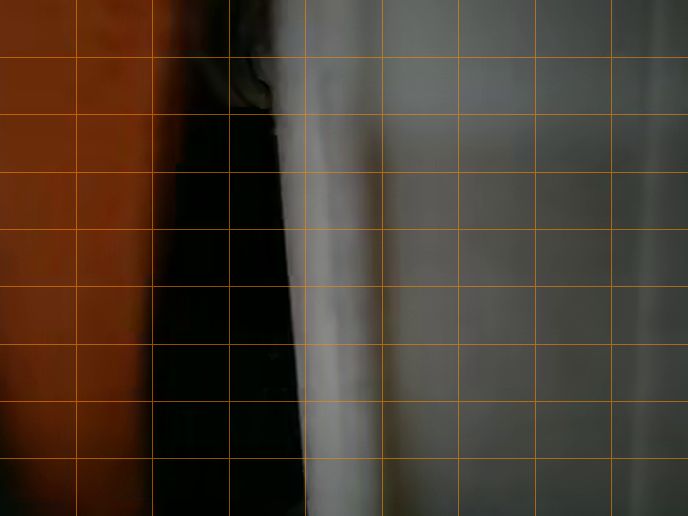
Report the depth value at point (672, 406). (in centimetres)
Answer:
6.1
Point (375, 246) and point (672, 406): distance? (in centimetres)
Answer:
3.1
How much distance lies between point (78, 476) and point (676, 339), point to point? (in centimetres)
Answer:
5.1
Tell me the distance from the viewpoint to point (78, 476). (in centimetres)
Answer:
5.5
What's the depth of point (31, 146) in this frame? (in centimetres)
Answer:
4.1
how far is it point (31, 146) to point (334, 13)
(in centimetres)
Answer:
2.3
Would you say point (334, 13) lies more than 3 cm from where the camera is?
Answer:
yes
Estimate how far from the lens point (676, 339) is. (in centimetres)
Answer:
5.8
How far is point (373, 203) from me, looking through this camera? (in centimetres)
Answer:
5.4
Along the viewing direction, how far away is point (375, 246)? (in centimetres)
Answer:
5.6
